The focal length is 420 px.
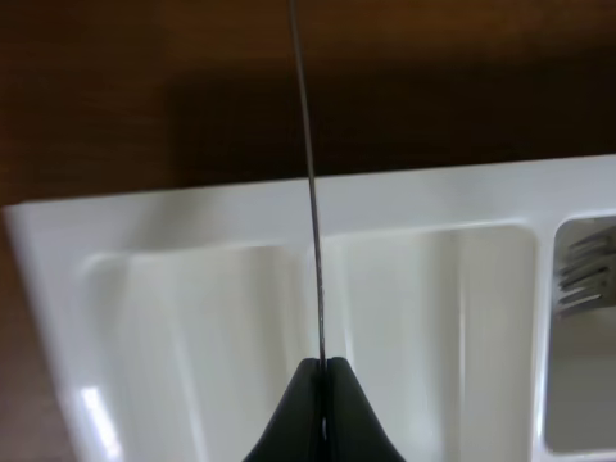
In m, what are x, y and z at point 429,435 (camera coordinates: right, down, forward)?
(0.063, 0.107, 0.213)

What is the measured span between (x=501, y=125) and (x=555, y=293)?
3.08 inches

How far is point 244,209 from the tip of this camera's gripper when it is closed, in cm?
6.4

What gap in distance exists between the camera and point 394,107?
17.7cm

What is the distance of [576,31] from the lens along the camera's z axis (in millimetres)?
168

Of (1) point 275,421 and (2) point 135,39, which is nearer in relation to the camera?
(1) point 275,421

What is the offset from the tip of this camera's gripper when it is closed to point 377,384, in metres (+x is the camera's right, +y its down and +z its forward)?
(0.031, 0.043, 0.112)

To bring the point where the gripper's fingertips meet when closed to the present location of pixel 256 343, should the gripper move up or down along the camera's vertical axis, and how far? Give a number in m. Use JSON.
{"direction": "down", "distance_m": 0.021}

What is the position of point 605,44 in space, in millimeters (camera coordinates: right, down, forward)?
(126, -79, 169)

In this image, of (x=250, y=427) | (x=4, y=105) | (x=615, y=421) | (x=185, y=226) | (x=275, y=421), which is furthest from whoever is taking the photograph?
(x=250, y=427)

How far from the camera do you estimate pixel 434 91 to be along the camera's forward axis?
175mm

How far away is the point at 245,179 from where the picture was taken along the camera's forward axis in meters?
0.187

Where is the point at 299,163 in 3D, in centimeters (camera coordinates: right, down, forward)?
(-0.3, -3.0, 18.4)

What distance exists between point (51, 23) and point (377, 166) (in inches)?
5.83

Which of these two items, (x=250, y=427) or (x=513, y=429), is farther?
(x=250, y=427)

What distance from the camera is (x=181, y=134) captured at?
184mm

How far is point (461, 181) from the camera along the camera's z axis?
0.432 ft

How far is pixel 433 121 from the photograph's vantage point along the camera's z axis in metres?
0.178

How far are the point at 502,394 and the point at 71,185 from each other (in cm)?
20.9

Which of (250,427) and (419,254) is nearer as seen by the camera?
(419,254)

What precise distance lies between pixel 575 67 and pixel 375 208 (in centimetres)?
11.7

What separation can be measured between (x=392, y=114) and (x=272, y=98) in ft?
0.169

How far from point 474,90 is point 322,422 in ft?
0.508

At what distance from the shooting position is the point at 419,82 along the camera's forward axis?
0.175 metres

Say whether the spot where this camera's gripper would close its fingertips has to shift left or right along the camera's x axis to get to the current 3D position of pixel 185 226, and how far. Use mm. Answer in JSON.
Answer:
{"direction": "left", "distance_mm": 44}

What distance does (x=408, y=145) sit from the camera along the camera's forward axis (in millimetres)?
180

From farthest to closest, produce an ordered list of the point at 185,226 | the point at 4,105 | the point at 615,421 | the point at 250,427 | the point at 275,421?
the point at 250,427 → the point at 4,105 → the point at 615,421 → the point at 185,226 → the point at 275,421
